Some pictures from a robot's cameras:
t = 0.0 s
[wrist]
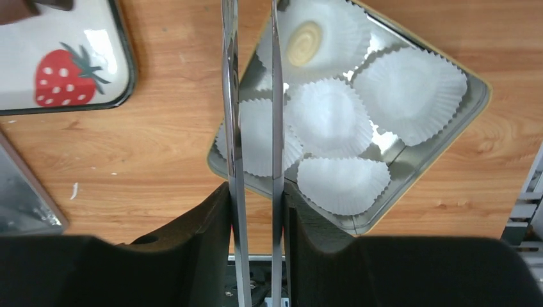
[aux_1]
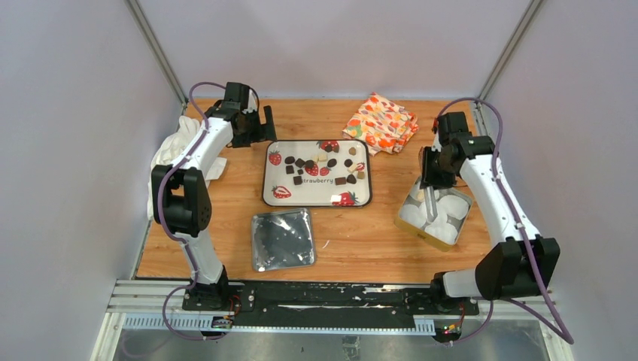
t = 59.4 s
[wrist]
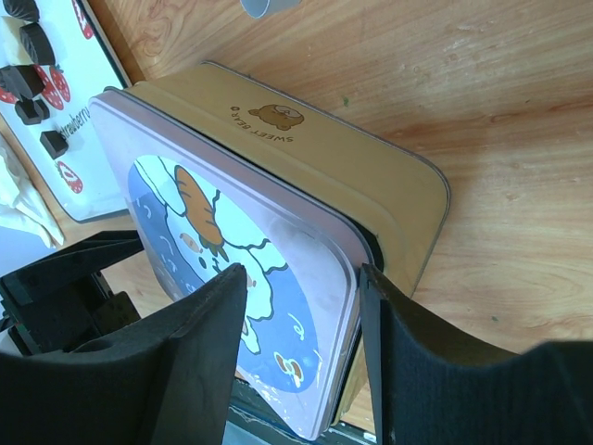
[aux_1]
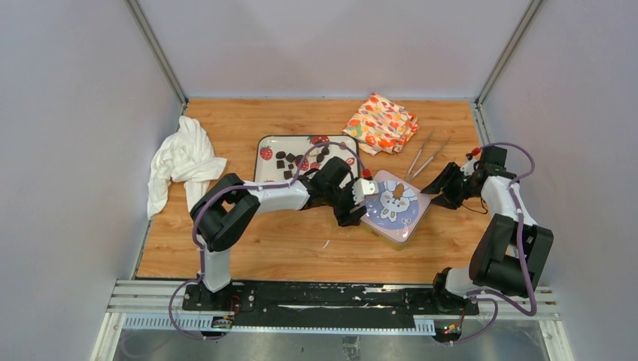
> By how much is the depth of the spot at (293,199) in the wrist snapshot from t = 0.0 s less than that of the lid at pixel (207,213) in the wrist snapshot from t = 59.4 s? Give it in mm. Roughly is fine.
84
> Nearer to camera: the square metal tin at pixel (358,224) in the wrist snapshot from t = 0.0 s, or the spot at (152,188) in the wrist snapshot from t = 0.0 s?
square metal tin at pixel (358,224) in the wrist snapshot from t = 0.0 s
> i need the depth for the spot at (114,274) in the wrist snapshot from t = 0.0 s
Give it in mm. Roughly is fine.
38
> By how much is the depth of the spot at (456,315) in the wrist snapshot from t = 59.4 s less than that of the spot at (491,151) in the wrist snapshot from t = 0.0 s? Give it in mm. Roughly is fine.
70
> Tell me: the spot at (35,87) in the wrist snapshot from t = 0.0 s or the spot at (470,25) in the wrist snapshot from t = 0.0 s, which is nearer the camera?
spot at (470,25) in the wrist snapshot from t = 0.0 s
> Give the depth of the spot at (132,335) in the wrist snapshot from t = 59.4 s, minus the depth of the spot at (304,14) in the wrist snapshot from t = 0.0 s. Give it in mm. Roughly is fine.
-149
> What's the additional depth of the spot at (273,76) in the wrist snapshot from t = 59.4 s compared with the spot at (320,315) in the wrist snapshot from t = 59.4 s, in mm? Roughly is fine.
47
